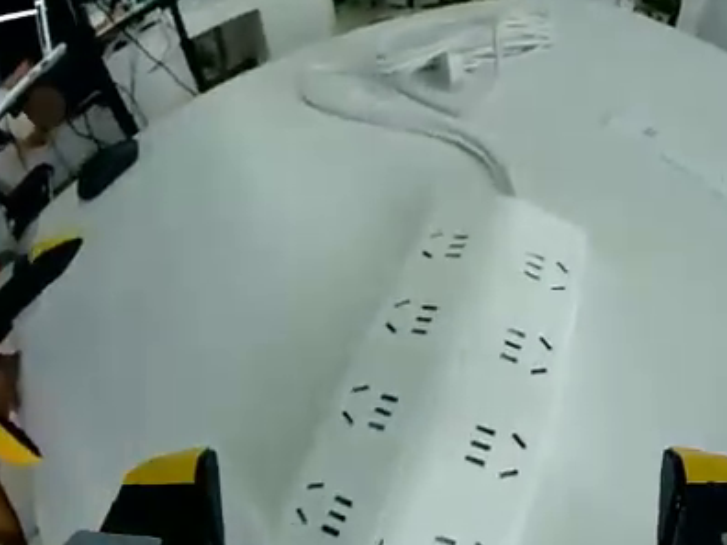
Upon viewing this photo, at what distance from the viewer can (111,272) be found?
11.65 inches

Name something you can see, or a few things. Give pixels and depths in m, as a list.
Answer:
- white power strip (439, 400): 0.150 m

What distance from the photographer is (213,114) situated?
17.10 inches

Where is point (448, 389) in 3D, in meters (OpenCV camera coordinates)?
(0.034, 0.048, 0.152)

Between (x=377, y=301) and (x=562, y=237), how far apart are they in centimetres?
11.4

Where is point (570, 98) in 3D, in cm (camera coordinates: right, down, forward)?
(19.6, -17.8, 31.8)

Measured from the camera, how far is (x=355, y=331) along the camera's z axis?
21.1 cm

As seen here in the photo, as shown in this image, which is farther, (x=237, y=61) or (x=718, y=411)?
(x=237, y=61)

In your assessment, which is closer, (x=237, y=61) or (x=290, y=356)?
(x=290, y=356)

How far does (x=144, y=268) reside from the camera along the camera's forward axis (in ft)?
0.939

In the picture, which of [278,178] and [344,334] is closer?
[344,334]

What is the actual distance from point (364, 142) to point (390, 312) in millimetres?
188

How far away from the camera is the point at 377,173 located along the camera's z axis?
0.289m

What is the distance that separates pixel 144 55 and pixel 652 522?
197.9cm

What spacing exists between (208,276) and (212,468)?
0.609 ft

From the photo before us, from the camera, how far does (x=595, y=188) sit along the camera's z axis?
23.8 cm

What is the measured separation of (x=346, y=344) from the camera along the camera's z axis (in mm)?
207

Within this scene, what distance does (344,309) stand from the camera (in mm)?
221
